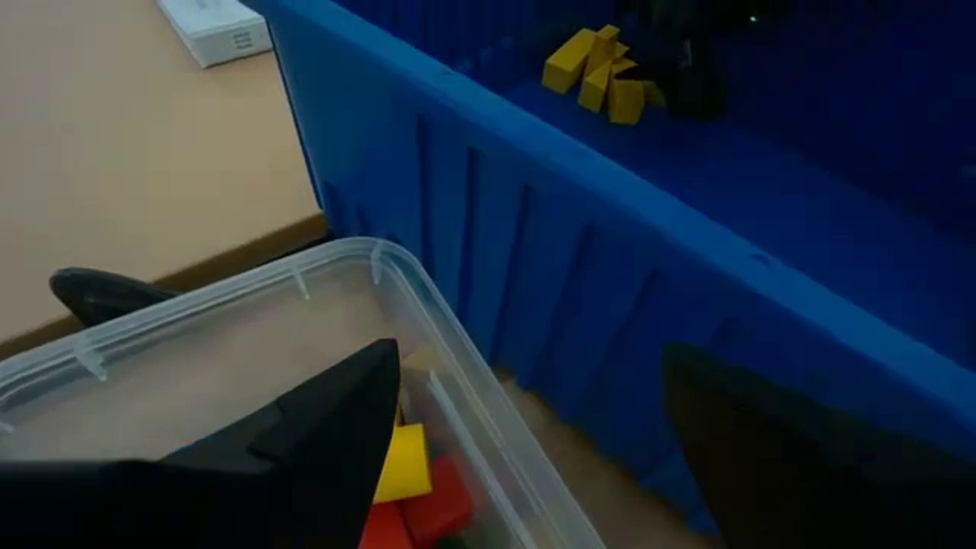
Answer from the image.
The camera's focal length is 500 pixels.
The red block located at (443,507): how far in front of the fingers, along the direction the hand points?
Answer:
It's 82 millimeters.
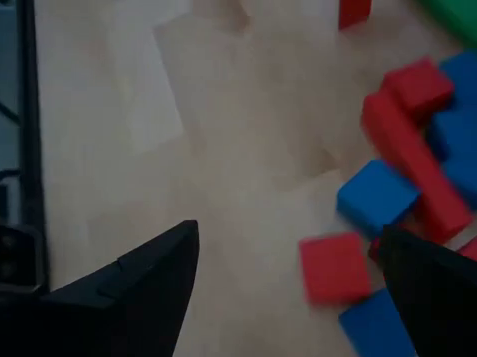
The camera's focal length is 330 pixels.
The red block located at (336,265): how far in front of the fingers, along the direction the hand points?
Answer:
It's 35 millimeters.
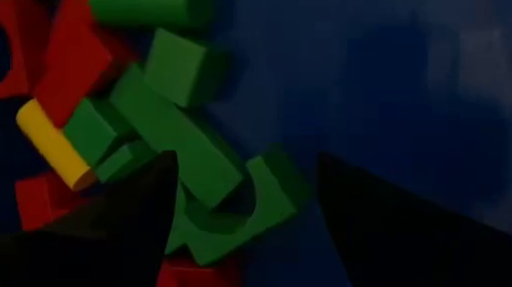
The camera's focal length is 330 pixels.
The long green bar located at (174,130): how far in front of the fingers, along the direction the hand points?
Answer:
It's 64 millimeters.
